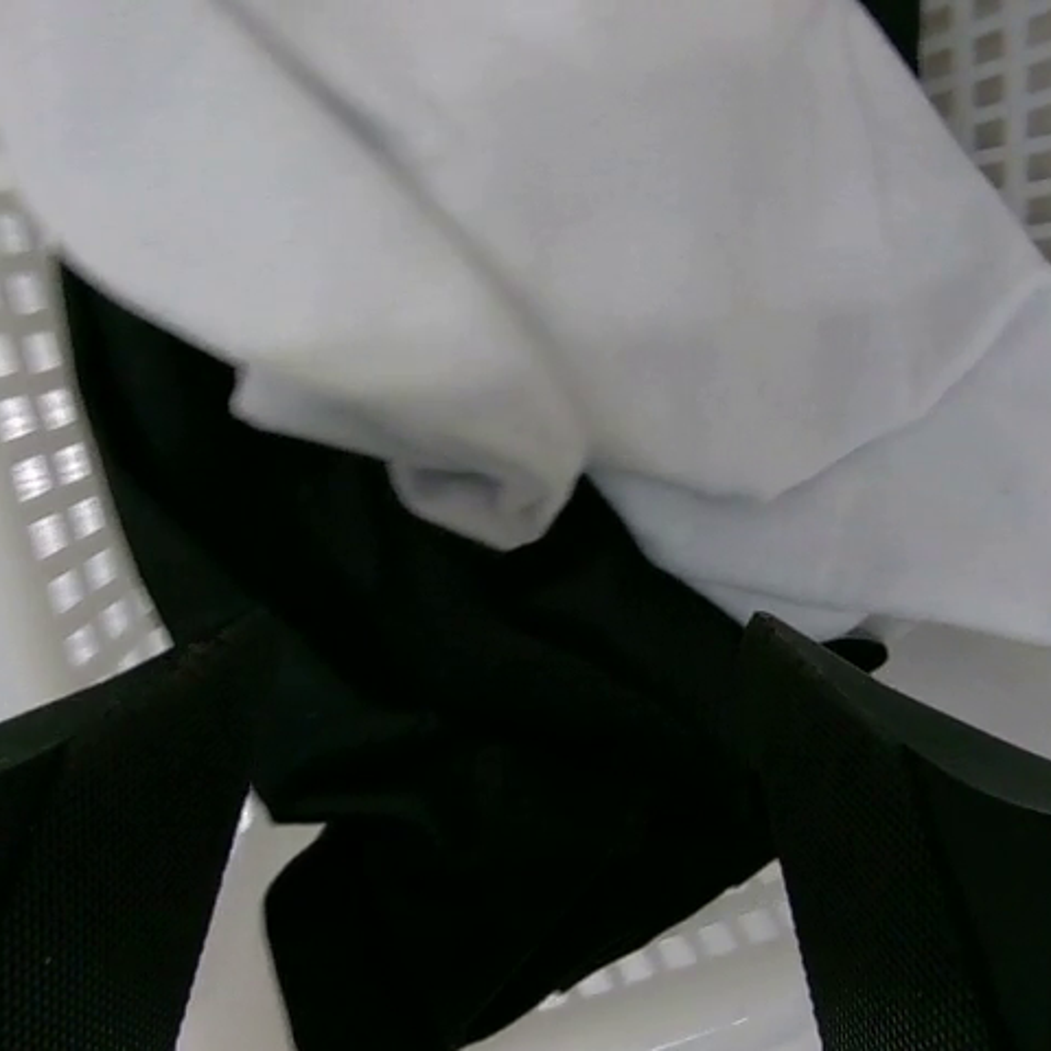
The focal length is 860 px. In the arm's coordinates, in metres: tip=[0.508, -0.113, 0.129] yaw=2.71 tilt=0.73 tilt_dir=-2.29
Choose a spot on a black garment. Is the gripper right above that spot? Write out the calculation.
Black garment: pixel (454, 745)
Going straight down, the gripper lands at: (458, 558)
Offset right in the picture ≈ -0.002 m
Offset up in the picture ≈ -0.049 m
Picture right, in the arm's axes = (cos(yaw), sin(yaw)) = (cos(2.71), sin(2.71)) = (-0.908, 0.418)
Picture up, in the arm's axes = (-sin(yaw), cos(yaw)) = (-0.418, -0.908)
Move = offset right × picture right + offset up × picture up = -0.002 × (-0.908, 0.418) + (-0.049) × (-0.418, -0.908) = (0.022, 0.044) m
Goal = tip + move = (0.508, -0.113) + (0.022, 0.044) = (0.530, -0.069) m
Distance to move = √(0.022² + 0.044²) = 0.049 m
Lined up (within 0.02 m)? 0.049 ≥ 0.02, so no
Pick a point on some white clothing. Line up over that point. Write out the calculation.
White clothing: pixel (653, 263)
Going straight down, the gripper lands at: (458, 558)
Offset right in the picture ≈ 0.034 m
Offset up in the picture ≈ 0.064 m
Picture right, in the arm's axes = (cos(yaw), sin(yaw)) = (cos(2.71), sin(2.71)) = (-0.908, 0.418)
Picture up, in the arm's axes = (-sin(yaw), cos(yaw)) = (-0.418, -0.908)
Move = offset right × picture right + offset up × picture up = 0.034 × (-0.908, 0.418) + 0.064 × (-0.418, -0.908) = (-0.058, -0.044) m
Goal = tip + move = (0.508, -0.113) + (-0.058, -0.044) = (0.450, -0.157) m
Distance to move = √((-0.058)² + (-0.044)²) = 0.073 m
Lined up before moving (within 0.02 m)? 0.073 ≥ 0.02, so no
